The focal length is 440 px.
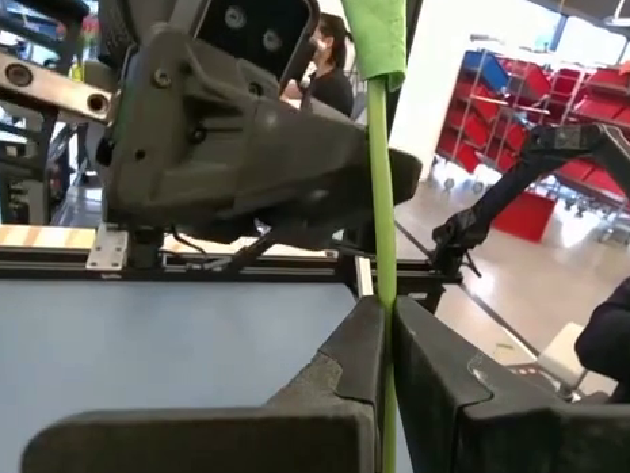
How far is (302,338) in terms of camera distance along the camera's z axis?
0.677 meters

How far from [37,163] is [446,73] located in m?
5.053

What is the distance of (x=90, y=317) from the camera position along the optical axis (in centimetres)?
62.9

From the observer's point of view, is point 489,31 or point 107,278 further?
point 489,31

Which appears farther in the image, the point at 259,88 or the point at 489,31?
the point at 489,31

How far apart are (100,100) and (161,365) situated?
1.629ft

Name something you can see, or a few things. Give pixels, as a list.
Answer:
- stem (381, 198)

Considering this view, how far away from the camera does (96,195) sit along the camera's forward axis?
2.739m

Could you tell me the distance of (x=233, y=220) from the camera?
144 mm

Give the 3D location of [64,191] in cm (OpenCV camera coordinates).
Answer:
(-134.5, -24.1, 245.6)

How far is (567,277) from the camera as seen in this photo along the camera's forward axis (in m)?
3.510

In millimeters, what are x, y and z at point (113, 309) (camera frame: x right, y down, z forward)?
(-292, 107, 658)

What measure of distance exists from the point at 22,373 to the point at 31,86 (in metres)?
0.513

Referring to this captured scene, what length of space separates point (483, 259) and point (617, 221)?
2.335 metres

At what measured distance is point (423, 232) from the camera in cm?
364.3

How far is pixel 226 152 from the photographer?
138 mm

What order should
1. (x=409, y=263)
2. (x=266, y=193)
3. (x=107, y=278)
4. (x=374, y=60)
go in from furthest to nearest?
(x=409, y=263), (x=107, y=278), (x=266, y=193), (x=374, y=60)

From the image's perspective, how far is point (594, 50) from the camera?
4678 mm
